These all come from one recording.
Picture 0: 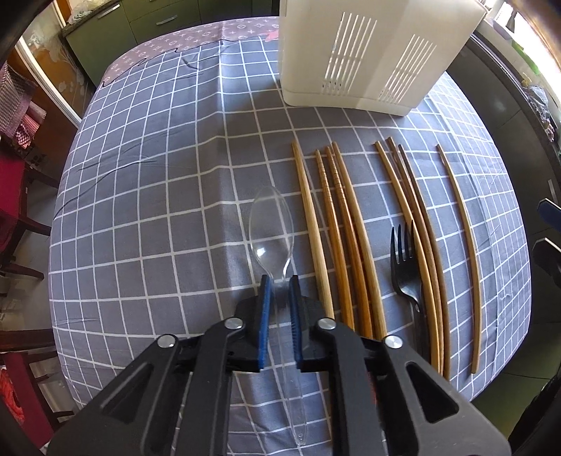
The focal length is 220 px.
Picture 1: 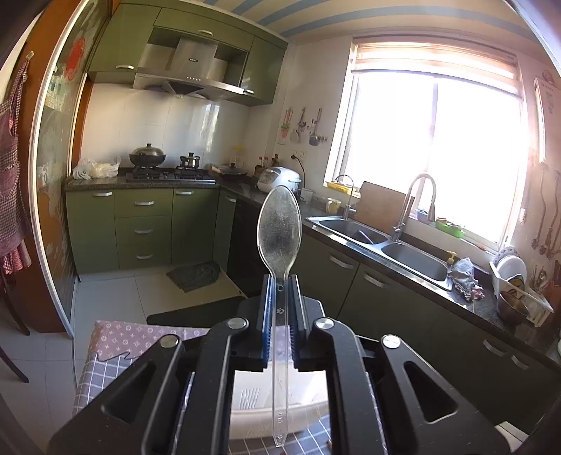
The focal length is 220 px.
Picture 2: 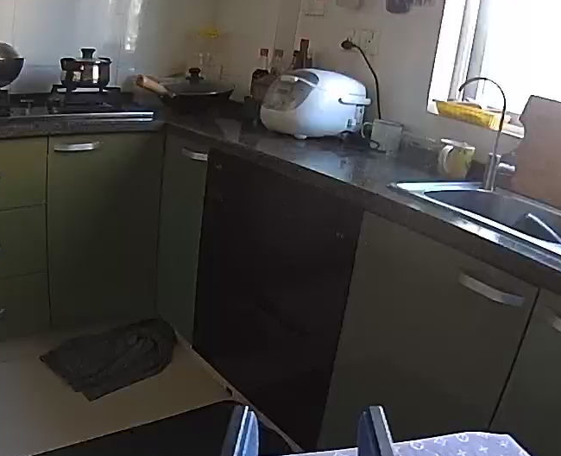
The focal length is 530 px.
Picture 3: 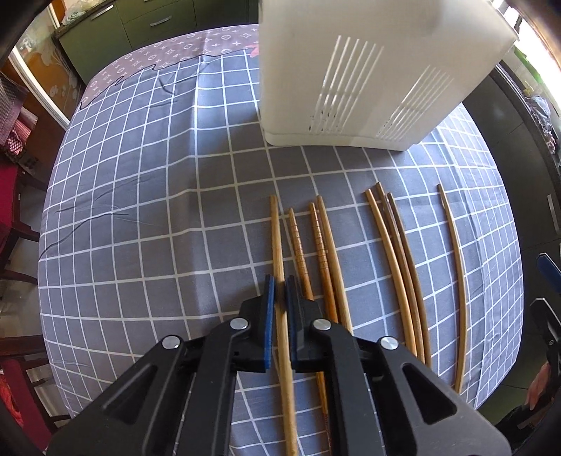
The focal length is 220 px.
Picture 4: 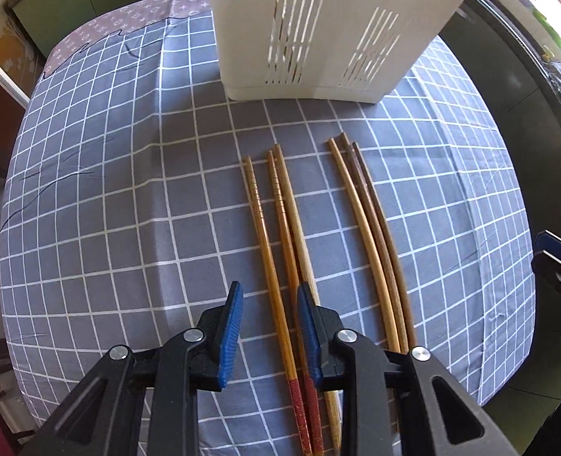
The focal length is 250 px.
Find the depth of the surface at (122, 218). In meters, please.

0.138 m.

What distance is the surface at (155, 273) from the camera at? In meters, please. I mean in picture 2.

It's 1.835 m away.

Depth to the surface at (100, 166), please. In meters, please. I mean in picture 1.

That's 1.162 m.

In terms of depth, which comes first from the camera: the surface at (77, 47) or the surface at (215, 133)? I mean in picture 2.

The surface at (215, 133) is nearer the lens.

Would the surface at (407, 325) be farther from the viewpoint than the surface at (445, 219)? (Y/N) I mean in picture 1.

N

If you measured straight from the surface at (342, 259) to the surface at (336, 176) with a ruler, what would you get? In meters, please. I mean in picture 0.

Straight line: 0.058 m.

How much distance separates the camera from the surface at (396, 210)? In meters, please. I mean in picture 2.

0.974 m.

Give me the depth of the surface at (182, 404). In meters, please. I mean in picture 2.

Close to 1.517 m.

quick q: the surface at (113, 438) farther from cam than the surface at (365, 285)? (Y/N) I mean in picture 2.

Y

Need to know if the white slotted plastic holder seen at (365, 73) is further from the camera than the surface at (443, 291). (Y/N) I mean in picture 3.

N

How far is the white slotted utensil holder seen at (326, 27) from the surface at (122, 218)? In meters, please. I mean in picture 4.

Approximately 0.170 m.

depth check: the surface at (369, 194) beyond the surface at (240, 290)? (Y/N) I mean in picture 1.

N

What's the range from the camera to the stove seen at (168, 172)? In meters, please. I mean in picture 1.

Looks like 1.604 m.

